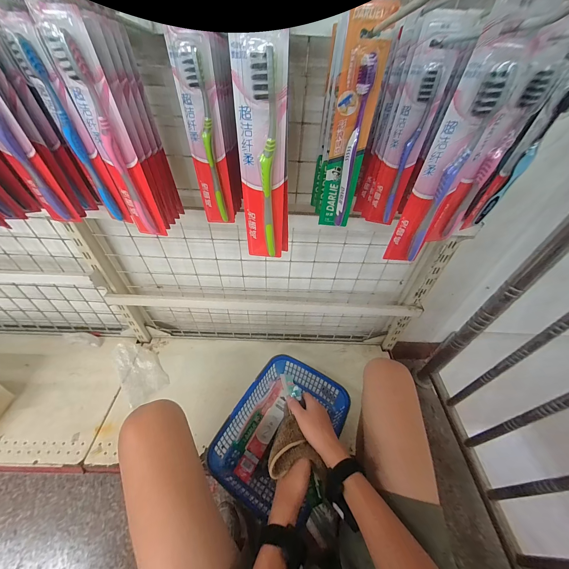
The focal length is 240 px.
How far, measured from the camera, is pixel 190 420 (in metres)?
0.70

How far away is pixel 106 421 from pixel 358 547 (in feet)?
2.27

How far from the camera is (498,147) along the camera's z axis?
0.837 ft

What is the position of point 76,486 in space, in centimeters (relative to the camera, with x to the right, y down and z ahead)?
(-62.5, 60.7, 72.5)

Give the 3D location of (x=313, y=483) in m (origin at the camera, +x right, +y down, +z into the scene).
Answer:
(0.053, 0.357, 0.433)

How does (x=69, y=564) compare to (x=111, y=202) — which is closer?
(x=111, y=202)

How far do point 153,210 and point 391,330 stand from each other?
2.660 ft

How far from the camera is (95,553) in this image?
25.04 inches

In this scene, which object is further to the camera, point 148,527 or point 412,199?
point 148,527

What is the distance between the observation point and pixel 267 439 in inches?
25.37

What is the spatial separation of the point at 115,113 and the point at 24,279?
32.31 inches

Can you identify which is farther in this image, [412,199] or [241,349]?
[241,349]

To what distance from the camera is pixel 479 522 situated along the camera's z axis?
69.9 centimetres

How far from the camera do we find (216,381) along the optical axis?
2.630ft

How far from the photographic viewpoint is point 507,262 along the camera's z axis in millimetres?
649

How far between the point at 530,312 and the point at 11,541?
1.70 m

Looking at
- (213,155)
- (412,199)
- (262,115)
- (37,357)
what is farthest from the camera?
(37,357)

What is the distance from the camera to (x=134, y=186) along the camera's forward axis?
27.4cm

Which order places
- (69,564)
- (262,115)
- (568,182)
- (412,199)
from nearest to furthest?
1. (262,115)
2. (412,199)
3. (568,182)
4. (69,564)

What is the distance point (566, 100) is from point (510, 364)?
0.61m

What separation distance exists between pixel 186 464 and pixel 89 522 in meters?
0.61

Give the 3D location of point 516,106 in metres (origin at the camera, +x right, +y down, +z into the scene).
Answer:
(0.220, -0.169, 0.229)

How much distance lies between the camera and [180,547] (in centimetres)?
31.7
